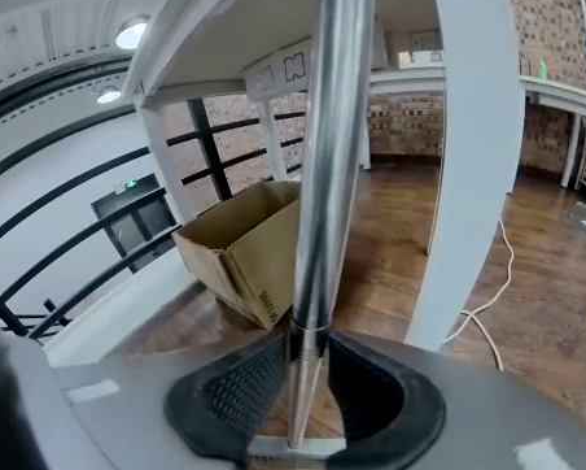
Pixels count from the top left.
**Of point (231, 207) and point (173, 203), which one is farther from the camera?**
Point (231, 207).

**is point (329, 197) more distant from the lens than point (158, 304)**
Nope.

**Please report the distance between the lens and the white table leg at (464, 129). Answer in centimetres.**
9.3 centimetres.

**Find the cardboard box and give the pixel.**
(246, 251)

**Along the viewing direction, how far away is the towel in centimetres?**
I can't tell, because I don't see any towel.

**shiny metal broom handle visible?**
Yep.

